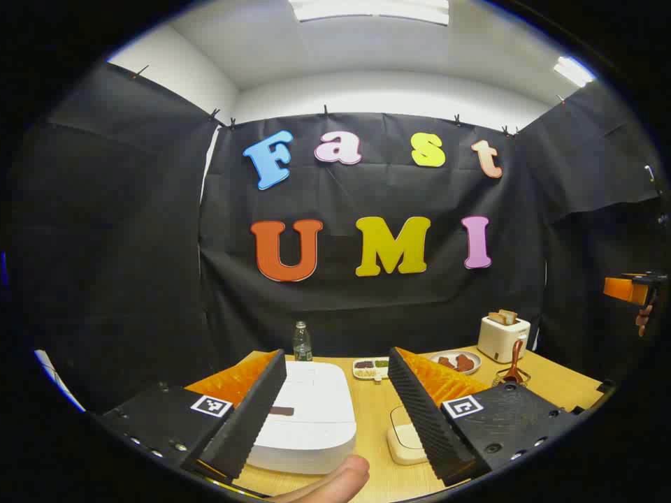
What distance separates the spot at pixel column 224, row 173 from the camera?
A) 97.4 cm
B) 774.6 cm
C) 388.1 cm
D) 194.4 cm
A
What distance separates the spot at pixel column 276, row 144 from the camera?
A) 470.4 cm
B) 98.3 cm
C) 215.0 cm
B
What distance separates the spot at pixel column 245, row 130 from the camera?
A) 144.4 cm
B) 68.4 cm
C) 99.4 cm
C
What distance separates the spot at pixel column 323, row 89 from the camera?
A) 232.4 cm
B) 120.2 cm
B
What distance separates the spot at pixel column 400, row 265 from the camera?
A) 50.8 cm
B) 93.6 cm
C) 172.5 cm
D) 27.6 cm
B
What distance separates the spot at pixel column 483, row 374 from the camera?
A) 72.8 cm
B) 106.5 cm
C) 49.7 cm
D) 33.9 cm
C
